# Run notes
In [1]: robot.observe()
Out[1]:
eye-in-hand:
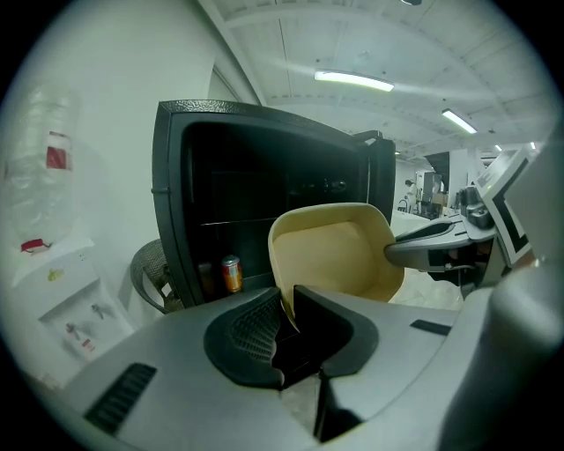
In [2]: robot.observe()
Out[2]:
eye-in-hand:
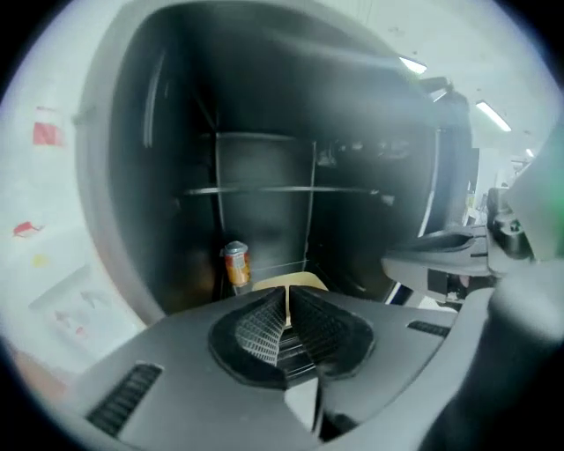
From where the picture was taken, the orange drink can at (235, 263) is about 12.0 in away.
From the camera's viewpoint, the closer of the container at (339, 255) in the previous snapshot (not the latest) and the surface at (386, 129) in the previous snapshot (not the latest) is the container at (339, 255) in the previous snapshot (not the latest).
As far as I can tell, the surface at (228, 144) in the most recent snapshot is 11.4 in from the camera.
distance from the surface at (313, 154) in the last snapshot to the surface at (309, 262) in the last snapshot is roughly 14.5 in
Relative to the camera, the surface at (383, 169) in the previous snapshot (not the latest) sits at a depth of 8.7 in.
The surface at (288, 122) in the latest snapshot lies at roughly 10.0 in from the camera.
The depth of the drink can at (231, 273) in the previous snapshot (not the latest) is 15.2 in.
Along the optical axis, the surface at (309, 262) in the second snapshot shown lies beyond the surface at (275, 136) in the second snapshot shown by 6.1 in.
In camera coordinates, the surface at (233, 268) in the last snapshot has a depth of 12.1 in.
